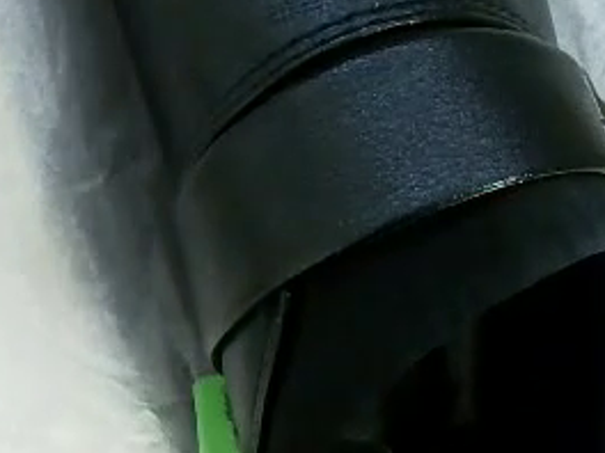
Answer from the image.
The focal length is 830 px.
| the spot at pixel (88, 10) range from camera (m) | 0.133 |
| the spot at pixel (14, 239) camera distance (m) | 0.148 |
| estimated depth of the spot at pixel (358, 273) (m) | 0.096 |
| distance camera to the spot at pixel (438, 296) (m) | 0.095 |
